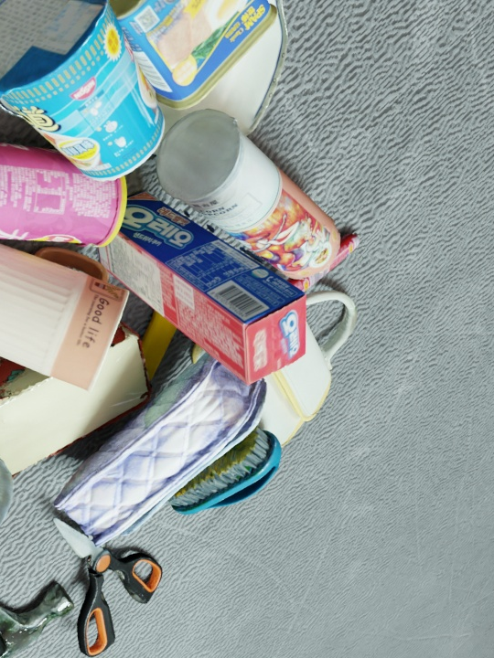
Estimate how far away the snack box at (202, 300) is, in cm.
63.2
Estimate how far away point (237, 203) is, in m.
0.660
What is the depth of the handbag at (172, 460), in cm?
73.9
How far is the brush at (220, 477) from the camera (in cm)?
84.7
